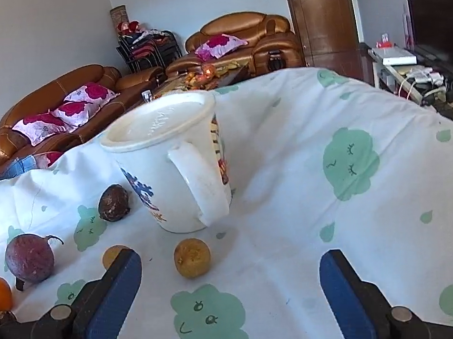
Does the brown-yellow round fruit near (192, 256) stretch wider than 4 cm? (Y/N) N
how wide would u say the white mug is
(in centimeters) About 8.1 cm across.
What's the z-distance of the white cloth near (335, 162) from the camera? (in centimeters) Roughly 21.7 cm from the viewpoint.
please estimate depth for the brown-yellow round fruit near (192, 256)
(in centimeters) I'd say 19.3 cm.
